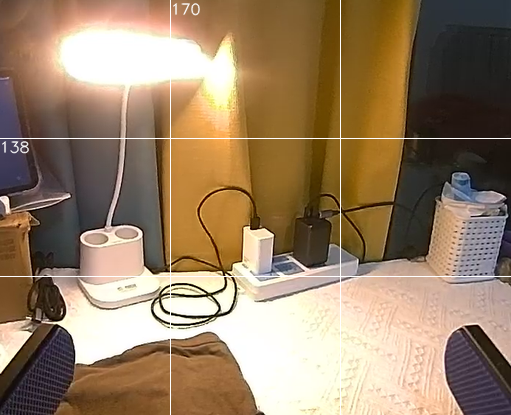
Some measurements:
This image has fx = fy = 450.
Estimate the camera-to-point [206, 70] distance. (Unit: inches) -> 21 in.
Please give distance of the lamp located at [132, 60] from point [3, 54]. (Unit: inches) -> 8 in.
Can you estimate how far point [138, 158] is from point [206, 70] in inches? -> 6 in.
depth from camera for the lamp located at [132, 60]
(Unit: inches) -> 19 in.
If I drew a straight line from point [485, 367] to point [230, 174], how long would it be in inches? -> 21 in.
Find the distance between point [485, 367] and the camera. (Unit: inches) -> 3 in.
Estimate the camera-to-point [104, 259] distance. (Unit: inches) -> 23 in.
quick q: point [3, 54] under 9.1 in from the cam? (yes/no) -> No.
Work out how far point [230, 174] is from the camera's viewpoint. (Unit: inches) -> 24 in.
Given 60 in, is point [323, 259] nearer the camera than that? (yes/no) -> Yes.
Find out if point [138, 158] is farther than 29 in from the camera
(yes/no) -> No.
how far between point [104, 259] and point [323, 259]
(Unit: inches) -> 12 in.
